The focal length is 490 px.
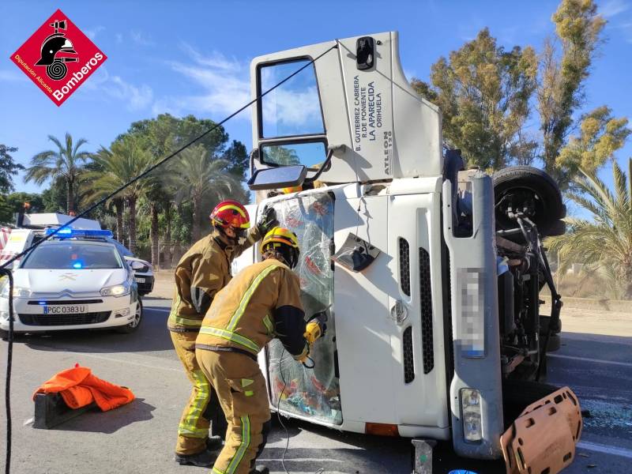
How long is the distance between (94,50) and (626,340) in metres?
10.0

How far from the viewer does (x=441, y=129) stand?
3293mm

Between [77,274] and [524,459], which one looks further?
[77,274]

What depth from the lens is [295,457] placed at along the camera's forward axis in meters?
3.44

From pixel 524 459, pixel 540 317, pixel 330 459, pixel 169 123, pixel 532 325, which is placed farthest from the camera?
pixel 169 123

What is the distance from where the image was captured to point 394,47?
11.3 feet

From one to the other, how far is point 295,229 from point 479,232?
1280 millimetres

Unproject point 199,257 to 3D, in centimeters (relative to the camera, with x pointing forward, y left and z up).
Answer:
(347, 83, -15)

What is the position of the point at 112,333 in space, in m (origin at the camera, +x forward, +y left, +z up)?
(7.66, 3.21, -1.53)

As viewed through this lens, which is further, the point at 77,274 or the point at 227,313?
the point at 77,274

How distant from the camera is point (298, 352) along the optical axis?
113 inches

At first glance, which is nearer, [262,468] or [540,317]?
[262,468]

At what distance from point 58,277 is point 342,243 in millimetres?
5525

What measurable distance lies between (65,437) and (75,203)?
2615 centimetres

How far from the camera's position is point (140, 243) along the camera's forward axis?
34188 millimetres

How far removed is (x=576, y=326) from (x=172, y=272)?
15773 mm

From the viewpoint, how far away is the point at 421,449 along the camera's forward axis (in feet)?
9.37

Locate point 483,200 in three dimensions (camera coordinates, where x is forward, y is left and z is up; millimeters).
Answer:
(2721, -937, 206)

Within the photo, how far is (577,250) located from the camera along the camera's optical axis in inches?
502

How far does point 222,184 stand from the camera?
23672 mm

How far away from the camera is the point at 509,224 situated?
16.4 ft

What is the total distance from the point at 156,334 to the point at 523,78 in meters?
18.2

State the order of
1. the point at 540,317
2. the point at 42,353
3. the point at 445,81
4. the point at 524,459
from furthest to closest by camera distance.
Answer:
the point at 445,81
the point at 42,353
the point at 540,317
the point at 524,459
